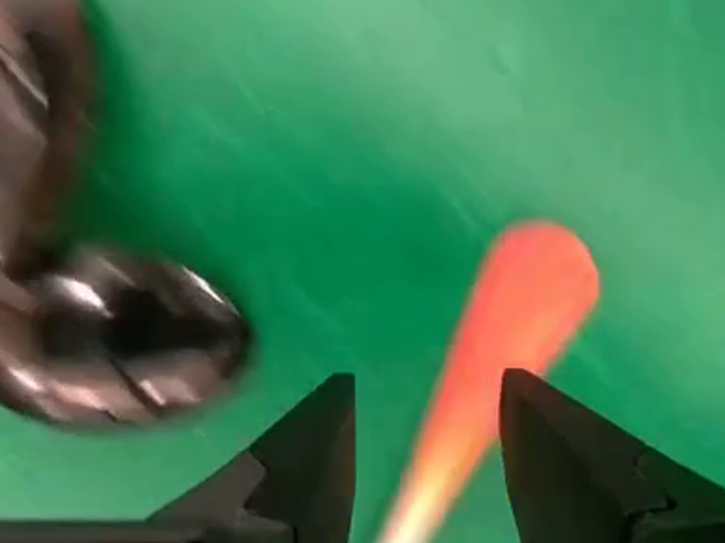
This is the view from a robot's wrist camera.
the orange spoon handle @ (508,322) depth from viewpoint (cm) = 13.4
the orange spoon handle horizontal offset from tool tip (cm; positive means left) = -2.2
